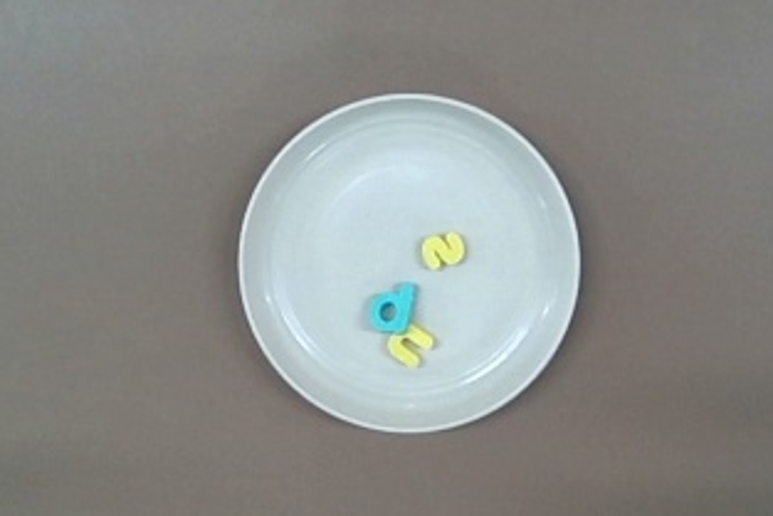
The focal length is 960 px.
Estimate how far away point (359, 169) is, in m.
0.564
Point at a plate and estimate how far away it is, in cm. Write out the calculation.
Pixel: (391, 174)
Opposite edges: (240, 262), (579, 262)
Size in pixels = 579 - 240 = 339 px
True size: about 19.7 cm
Depth = focal length * true size / size in pixels = 960 * 19.7 / 339 = 55.8 cm
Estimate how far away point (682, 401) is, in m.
0.589
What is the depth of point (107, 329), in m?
0.592
